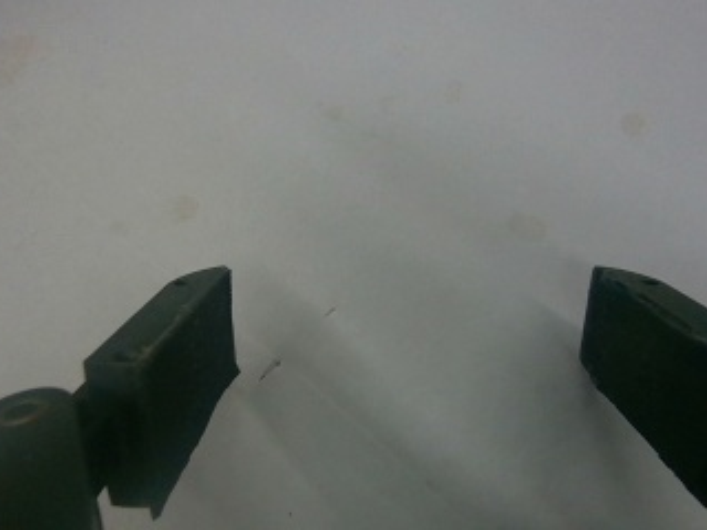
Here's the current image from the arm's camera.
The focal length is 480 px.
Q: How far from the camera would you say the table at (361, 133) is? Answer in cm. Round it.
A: about 13 cm
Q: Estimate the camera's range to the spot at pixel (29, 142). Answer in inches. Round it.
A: about 6 in
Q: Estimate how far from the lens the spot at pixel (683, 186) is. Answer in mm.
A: about 117 mm
